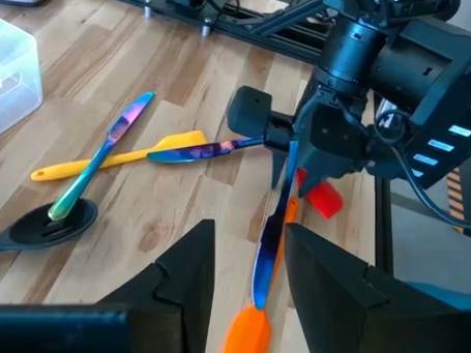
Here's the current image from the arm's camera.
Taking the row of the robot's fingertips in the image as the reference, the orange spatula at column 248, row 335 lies below it.
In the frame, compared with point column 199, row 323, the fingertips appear higher.
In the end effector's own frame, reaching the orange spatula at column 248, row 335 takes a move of 1.8 cm right, 18.5 cm down and 14.6 cm forward.
